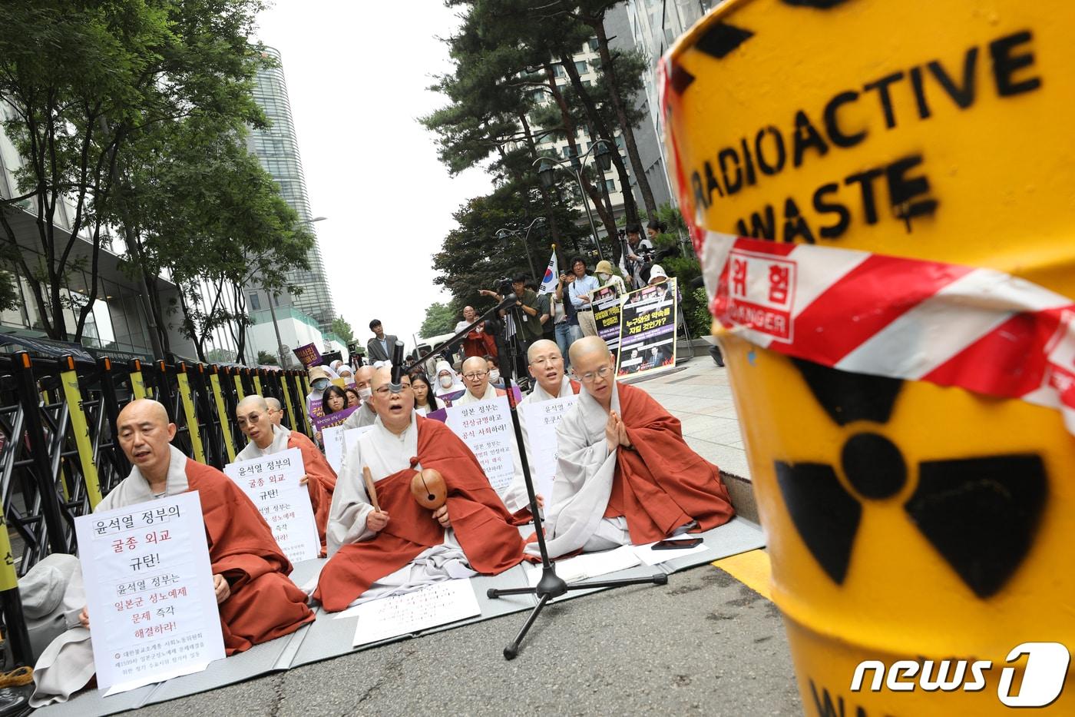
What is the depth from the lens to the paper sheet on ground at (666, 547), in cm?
426.6
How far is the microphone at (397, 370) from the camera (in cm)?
354.3
